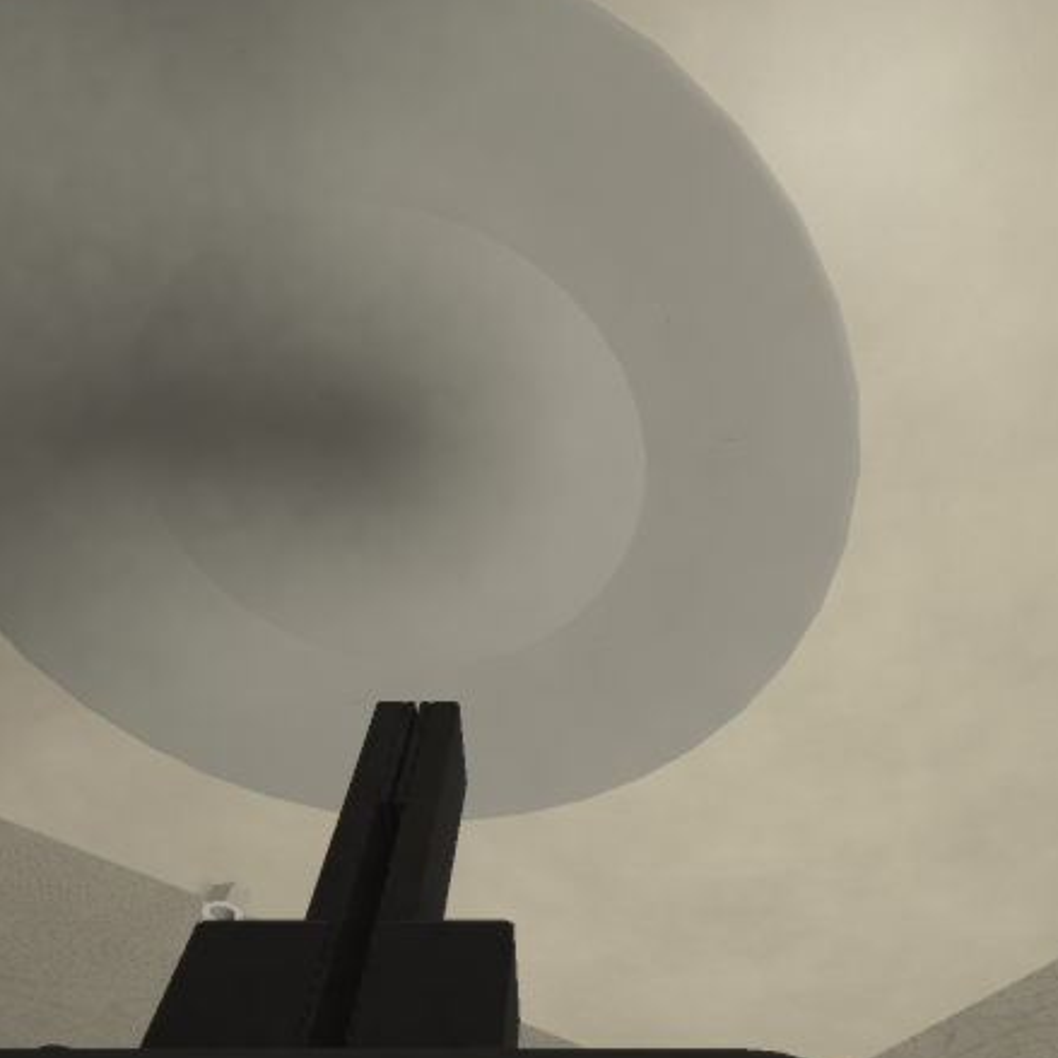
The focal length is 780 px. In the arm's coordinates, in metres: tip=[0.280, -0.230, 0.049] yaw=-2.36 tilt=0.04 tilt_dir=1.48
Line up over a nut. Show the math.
Nut: at (225, 902)
Where the gripper would land: (508, 436)
Offset right in the picture ≈ -0.125 m
Offset up in the picture ≈ -0.213 m
Picture right, in the arm's axes = (cos(yaw), sin(yaw)) = (cos(-2.36), sin(-2.36)) = (-0.710, -0.704)
Picture up, in the arm's axes = (-sin(yaw), cos(yaw)) = (0.704, -0.710)
Move = offset right * picture right + offset up * picture up = -0.125 * (-0.710, -0.704) + (-0.213) * (0.704, -0.710) = (-0.061, 0.239) m
Goal = tip + move = (0.280, -0.230) + (-0.061, 0.239) = (0.219, 0.009) m
Length of the move = sqrt((-0.061)^2 + 0.239^2) = 0.247 m
Already lined up (within 0.02 m)? 0.247 >= 0.02, so no
